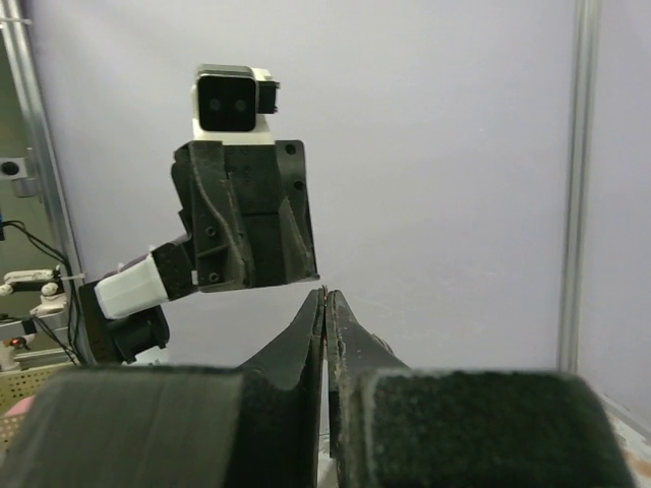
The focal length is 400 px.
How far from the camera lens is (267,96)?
0.290 m

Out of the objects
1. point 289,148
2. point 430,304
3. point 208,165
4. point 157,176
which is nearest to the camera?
point 208,165

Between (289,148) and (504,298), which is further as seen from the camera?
(504,298)

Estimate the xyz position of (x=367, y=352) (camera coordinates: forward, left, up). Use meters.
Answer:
(0.087, -0.008, -0.023)

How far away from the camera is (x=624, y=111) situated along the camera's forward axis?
73.6 cm

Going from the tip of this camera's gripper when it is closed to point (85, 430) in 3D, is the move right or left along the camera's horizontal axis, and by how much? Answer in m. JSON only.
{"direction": "left", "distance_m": 0.019}

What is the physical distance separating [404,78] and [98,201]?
2.002 ft

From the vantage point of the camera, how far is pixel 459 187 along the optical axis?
81.8 centimetres

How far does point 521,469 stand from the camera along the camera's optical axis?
29 mm

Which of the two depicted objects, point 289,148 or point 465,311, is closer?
point 289,148

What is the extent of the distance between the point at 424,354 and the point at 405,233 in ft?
0.923

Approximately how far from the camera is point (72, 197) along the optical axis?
0.704m

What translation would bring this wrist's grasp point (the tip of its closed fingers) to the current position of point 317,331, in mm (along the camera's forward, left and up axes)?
(-47, 2, -3)

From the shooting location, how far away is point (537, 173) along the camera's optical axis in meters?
0.839

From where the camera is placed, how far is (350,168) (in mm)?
775

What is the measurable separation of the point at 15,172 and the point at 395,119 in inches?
26.44

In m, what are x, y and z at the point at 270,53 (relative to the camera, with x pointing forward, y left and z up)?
(0.708, 0.106, 0.349)

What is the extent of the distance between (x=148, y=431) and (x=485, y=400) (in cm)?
2.7

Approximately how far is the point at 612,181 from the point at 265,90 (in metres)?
0.777

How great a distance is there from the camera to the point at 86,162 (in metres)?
0.696

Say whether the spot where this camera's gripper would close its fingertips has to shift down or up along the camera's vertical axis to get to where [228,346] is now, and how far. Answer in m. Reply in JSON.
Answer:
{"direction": "down", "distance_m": 0.181}

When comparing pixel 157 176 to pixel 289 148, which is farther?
pixel 157 176

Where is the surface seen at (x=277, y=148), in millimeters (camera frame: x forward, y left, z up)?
(276, 36, 69)

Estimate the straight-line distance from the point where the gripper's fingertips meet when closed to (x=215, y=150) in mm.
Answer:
162

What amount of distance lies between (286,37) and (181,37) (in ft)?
0.591

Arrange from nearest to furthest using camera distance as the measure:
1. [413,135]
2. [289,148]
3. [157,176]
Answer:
[289,148] → [157,176] → [413,135]

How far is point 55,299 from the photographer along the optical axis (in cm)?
168.0
